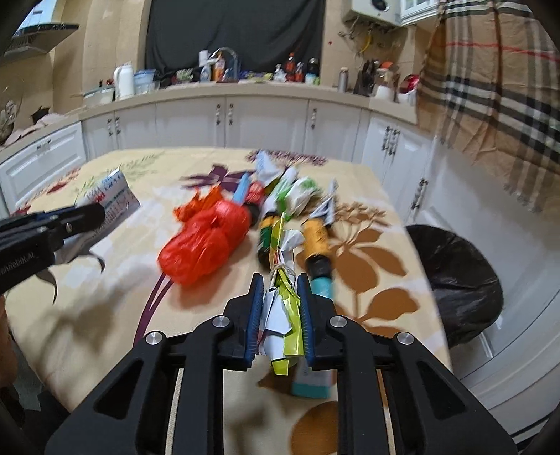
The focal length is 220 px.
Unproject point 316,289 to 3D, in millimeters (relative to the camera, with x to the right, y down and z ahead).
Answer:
(27, 46, 158)

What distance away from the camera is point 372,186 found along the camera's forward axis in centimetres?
34.9

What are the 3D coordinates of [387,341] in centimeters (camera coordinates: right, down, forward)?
(4.1, 4.4, 6.9)

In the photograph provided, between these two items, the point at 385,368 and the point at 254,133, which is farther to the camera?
the point at 254,133

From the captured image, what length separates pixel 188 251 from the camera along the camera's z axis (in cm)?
14.7

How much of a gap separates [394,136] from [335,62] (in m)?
0.981

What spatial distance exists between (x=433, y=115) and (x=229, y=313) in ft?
2.336

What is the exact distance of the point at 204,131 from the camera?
3.562ft

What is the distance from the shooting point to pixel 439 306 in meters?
0.339

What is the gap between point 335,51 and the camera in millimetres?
1209

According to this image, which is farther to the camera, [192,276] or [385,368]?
[192,276]

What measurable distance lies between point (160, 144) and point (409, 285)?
1372mm

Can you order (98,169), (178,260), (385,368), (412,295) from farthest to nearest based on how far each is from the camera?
(98,169) → (412,295) → (178,260) → (385,368)

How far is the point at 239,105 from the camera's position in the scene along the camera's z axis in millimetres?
1010

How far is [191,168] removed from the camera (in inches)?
14.68

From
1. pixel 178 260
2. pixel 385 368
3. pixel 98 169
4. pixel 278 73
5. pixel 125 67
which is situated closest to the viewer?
pixel 385 368

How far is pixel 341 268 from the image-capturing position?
0.637 ft

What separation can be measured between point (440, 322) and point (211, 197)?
0.251 meters

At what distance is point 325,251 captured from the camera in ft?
0.594

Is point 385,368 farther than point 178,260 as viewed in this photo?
No

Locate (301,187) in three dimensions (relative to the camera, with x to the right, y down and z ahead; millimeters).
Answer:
(27, -51, 272)

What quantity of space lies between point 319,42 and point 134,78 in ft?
4.612

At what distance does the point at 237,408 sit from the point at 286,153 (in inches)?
17.84
